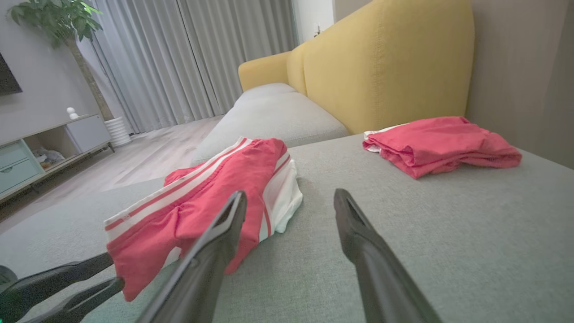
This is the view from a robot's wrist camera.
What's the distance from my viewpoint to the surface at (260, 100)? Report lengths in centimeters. ~137.1 centimeters
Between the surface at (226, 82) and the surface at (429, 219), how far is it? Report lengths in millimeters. ~3780 millimeters
